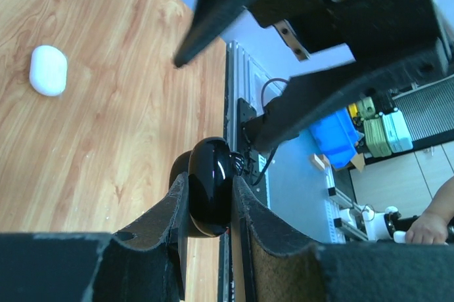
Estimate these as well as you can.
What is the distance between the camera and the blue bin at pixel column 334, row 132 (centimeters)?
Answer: 99.5 centimeters
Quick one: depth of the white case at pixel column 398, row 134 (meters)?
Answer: 3.672 meters
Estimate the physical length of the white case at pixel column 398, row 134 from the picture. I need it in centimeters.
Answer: 52.8 centimeters
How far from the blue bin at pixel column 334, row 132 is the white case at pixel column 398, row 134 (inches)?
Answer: 131.1 inches
